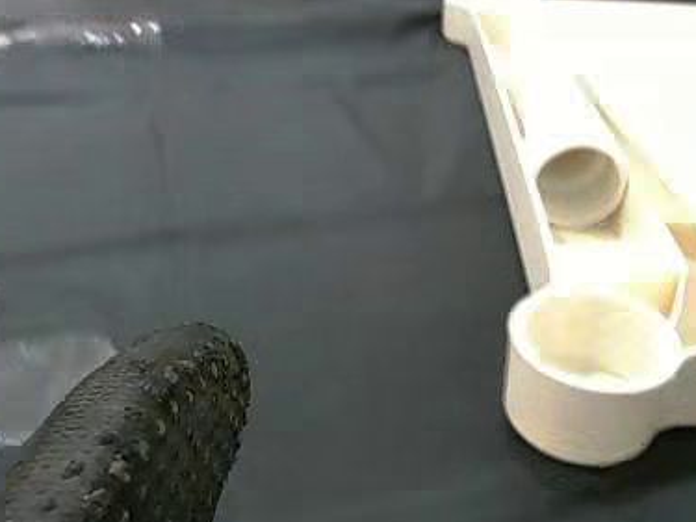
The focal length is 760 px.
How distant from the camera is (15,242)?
13.65 inches

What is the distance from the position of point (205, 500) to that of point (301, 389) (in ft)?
0.590

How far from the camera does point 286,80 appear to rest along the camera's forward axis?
53.5 cm

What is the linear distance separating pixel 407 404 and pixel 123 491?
196 millimetres

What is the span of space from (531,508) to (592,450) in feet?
0.089

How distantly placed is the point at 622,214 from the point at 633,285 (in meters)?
0.077

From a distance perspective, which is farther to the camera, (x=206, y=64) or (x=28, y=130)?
(x=206, y=64)

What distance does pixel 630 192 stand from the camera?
0.342 meters

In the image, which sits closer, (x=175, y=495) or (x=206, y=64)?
(x=175, y=495)

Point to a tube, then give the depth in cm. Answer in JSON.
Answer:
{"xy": [563, 143], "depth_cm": 33.9}

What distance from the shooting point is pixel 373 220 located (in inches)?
14.53

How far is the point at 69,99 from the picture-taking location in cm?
49.2

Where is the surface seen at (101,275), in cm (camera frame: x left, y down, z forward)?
(10.1, 0.6, 32.6)

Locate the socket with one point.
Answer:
(592,366)

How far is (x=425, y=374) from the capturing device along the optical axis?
10.64 inches

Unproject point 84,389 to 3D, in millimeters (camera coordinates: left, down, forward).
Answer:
(26, 13, 79)

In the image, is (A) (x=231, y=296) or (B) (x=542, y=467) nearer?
(B) (x=542, y=467)

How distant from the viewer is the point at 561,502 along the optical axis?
218 millimetres

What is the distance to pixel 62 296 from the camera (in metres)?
0.312
